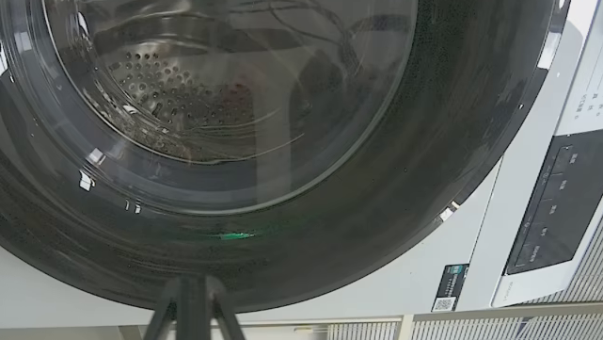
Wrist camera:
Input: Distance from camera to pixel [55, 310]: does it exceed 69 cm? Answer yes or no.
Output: No
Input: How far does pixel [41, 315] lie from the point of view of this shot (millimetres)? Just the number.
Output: 412
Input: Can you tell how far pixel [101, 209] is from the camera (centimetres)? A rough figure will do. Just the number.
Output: 40
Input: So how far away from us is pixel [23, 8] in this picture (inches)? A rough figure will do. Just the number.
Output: 13
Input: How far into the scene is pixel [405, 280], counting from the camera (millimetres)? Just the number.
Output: 448
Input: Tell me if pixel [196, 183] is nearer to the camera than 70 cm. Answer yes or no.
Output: Yes
